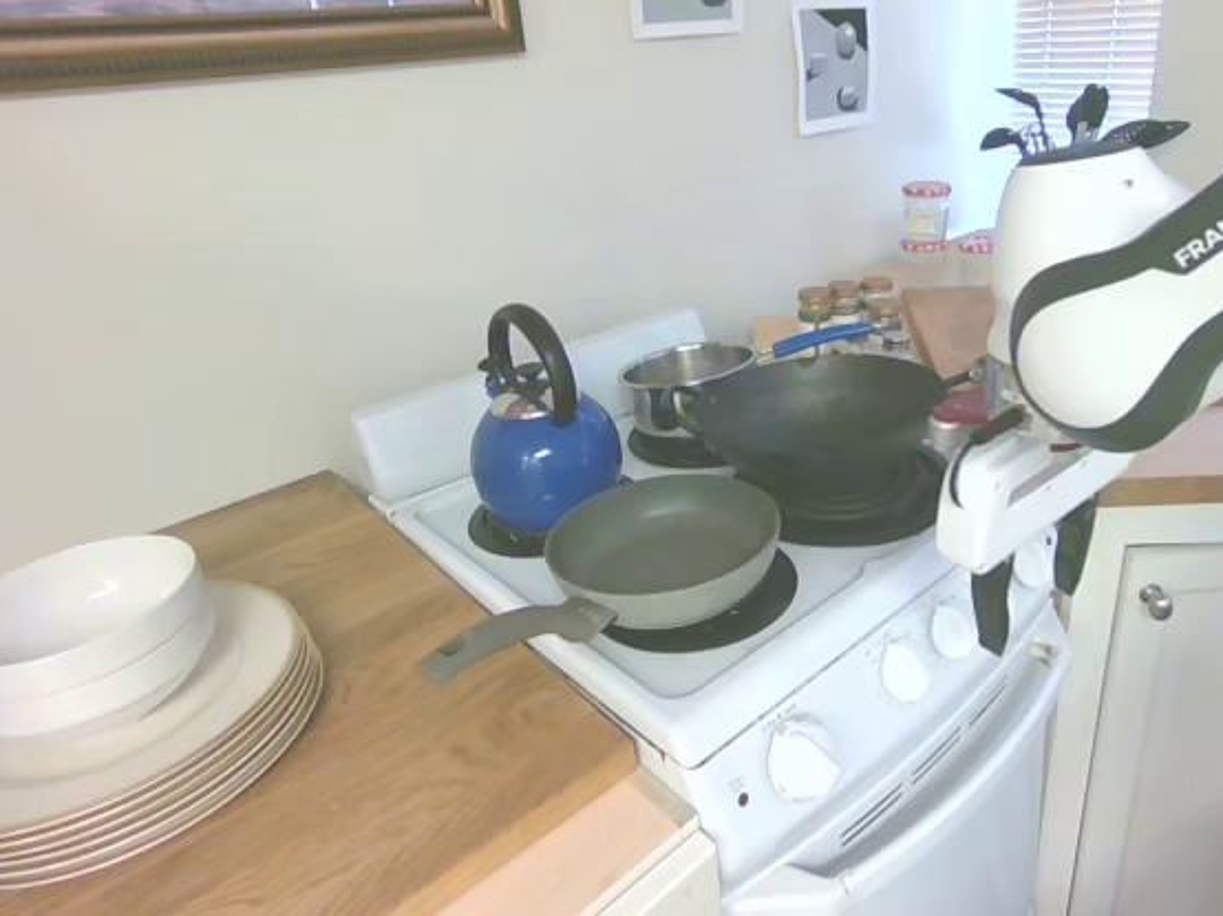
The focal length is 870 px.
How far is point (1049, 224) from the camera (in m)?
0.504
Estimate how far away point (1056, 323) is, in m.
0.420
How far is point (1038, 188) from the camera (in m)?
0.505
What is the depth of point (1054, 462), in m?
0.584
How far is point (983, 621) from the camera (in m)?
0.635
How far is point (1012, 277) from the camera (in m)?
0.532
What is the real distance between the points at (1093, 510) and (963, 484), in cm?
17.3
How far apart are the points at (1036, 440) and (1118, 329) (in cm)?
17.6
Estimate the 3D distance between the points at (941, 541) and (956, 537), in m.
0.015
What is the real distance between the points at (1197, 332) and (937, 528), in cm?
23.5
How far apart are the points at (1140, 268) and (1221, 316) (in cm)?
4.0
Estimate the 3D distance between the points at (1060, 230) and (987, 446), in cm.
14.0
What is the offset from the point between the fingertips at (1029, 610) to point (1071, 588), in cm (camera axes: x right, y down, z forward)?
3.7, -1.4, 1.2
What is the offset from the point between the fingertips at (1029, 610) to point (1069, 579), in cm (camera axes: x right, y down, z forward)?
3.5, -2.1, 1.1
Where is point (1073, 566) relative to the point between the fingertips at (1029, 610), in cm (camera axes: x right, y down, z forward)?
3.6, -3.3, 0.4
